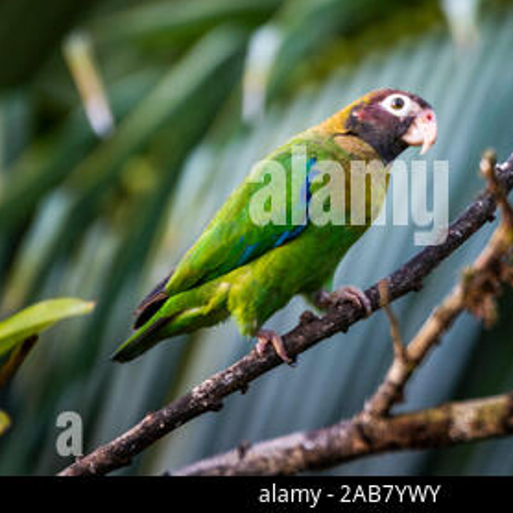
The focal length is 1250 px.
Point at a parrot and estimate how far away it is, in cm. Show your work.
Pixel: (283, 244)
Edge pixels: (113, 358), (423, 100)
Span in the image = sqrt((423 - 113)**2 + (358 - 100)**2) = 403 px
Physical span ~ 23.6 cm
Depth = focal length * physical span / span in the image = 1250 * 23.6 / 403 = 73.2 cm
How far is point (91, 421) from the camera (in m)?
0.94
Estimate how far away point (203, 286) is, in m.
0.70
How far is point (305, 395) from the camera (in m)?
0.84
